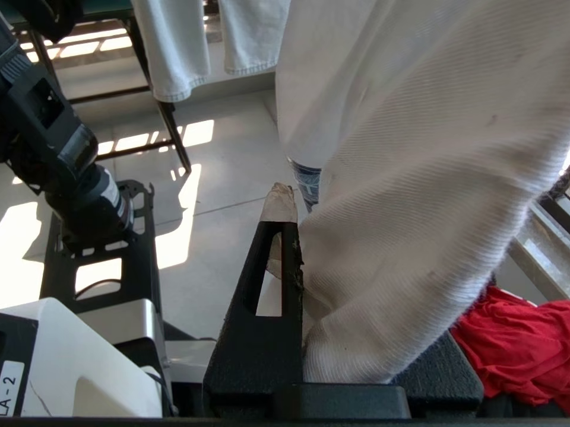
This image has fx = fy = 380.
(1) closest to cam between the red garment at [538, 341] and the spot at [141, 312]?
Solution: spot at [141, 312]
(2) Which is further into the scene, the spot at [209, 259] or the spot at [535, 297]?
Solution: spot at [209, 259]
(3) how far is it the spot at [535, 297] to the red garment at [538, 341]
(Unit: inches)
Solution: 9.7
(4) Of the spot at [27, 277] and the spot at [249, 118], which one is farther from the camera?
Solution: spot at [249, 118]
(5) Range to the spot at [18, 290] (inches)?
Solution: 40.4
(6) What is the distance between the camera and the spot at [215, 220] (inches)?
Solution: 45.0
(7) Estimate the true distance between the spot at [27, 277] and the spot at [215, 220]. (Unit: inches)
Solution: 21.3
